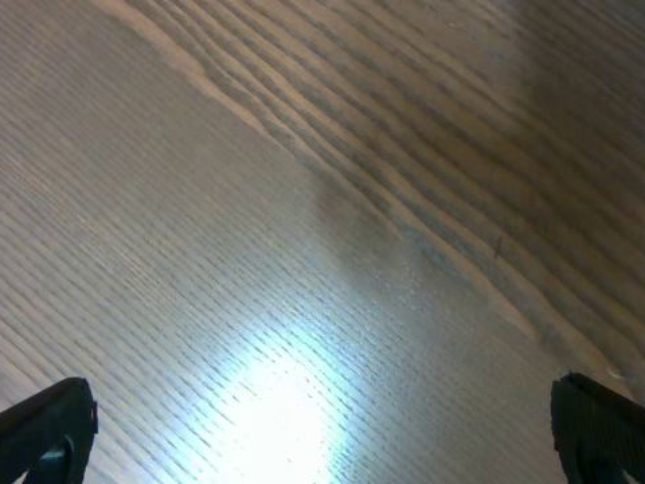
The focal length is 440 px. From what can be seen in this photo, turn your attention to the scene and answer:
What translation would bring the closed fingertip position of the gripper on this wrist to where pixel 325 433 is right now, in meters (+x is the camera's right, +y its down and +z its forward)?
(-0.001, 0.059, 0.116)

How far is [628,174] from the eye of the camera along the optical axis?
0.616 ft

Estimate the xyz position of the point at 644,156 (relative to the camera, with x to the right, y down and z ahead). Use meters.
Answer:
(0.143, -0.038, 0.186)

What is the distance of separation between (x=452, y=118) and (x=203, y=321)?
0.505 feet

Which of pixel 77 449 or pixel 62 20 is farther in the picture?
pixel 62 20

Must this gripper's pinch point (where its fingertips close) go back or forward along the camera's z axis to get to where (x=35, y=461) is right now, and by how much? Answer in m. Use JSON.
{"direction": "back", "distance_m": 0.019}

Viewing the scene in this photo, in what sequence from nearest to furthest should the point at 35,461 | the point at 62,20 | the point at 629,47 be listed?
the point at 35,461
the point at 629,47
the point at 62,20

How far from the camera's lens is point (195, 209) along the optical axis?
218 millimetres

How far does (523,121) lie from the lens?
7.63 inches

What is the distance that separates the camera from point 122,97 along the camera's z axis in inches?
8.76

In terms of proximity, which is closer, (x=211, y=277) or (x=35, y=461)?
(x=35, y=461)

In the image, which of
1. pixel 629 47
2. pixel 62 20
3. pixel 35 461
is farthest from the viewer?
pixel 62 20

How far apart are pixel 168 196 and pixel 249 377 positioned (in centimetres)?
9.8

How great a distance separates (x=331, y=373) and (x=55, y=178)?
172 millimetres

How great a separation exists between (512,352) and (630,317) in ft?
0.178

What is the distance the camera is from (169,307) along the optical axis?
221mm

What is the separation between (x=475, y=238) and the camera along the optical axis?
7.81 inches

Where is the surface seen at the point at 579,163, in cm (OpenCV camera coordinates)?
(11.6, -3.5, 19.1)

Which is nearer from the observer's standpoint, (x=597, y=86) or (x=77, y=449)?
(x=77, y=449)

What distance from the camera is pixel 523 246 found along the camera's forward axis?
0.195m

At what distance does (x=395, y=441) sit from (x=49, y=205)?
0.212 meters

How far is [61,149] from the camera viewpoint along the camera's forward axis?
0.228 metres

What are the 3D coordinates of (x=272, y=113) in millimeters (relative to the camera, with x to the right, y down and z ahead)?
(-24, -62, 211)

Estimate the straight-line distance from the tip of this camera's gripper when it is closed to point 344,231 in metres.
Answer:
0.119

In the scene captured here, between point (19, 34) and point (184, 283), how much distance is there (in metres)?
0.156

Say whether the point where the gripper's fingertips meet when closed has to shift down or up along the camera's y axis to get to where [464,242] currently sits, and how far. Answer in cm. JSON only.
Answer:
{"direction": "up", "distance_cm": 3.4}

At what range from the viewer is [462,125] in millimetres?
198
